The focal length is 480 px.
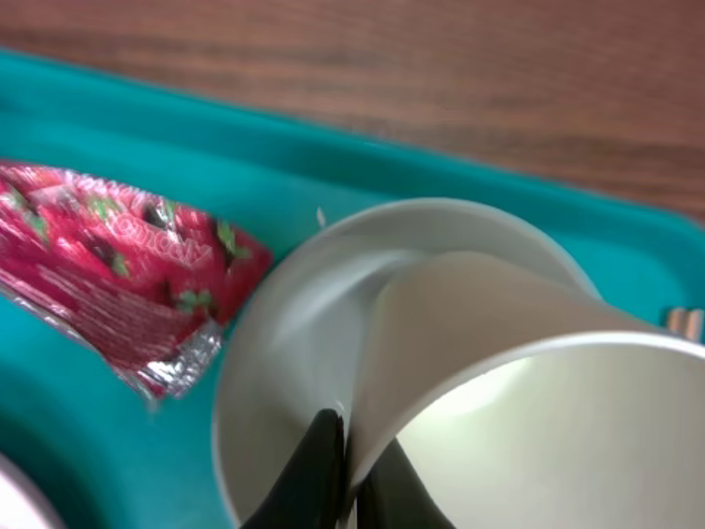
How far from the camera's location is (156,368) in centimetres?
14.7

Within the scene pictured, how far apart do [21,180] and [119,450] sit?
0.309ft

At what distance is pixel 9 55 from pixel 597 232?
0.702 feet

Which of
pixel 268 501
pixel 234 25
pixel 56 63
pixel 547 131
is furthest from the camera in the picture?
pixel 547 131

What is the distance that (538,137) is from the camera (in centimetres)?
19.3

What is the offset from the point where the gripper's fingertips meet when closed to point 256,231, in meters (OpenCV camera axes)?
(-0.033, -0.046, 0.074)

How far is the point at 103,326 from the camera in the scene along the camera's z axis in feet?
0.473

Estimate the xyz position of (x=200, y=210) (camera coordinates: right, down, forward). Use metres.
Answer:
(-0.050, -0.018, 0.157)

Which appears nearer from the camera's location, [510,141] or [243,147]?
[243,147]

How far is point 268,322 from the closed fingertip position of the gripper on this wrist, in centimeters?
6.3

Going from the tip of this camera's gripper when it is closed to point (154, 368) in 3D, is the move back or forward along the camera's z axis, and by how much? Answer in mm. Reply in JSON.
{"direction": "forward", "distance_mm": 52}

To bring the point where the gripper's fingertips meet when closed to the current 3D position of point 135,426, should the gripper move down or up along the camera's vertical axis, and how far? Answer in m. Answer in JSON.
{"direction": "down", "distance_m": 0.022}

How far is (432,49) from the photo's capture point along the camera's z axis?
185mm

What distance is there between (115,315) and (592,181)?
0.614ft

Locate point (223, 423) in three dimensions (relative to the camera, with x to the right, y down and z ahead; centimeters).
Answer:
(-3.8, 4.7, 14.1)

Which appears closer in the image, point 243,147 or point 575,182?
point 243,147

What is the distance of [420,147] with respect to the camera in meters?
0.184

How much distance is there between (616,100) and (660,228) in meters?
0.057

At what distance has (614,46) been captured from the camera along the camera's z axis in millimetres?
199

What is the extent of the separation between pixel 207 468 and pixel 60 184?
0.352 ft

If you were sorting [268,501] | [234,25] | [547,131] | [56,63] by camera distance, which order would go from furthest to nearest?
[547,131] → [234,25] → [56,63] → [268,501]

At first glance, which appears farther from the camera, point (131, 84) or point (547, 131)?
point (547, 131)

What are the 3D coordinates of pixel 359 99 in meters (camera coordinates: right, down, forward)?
(0.003, -0.062, 0.180)

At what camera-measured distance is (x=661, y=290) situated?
198mm

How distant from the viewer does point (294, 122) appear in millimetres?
159

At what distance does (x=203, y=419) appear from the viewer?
0.168 meters

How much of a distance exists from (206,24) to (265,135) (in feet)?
0.164
